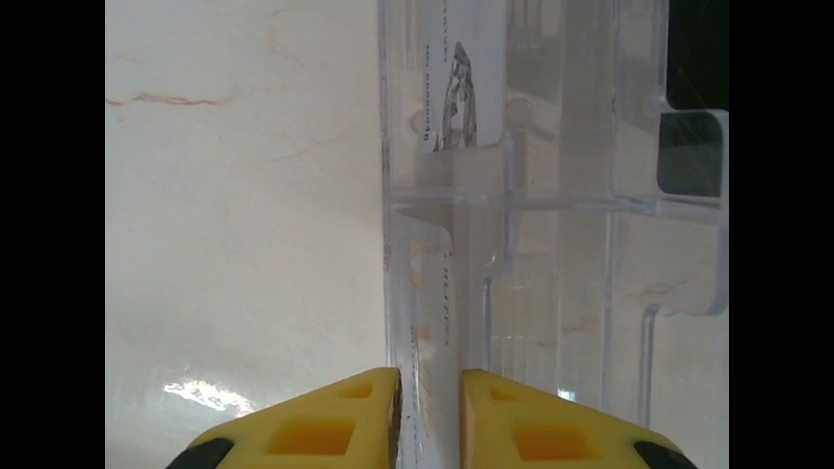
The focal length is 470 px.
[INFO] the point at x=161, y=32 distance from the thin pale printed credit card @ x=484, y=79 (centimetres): 11
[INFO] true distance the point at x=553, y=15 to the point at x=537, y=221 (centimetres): 5
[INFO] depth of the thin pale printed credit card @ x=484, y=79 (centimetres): 8
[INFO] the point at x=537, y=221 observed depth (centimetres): 13
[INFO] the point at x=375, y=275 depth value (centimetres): 14
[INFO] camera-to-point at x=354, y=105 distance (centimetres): 13
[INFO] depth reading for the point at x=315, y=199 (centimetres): 14
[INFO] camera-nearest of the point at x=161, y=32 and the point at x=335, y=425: point at x=335, y=425
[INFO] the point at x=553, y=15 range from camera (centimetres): 12
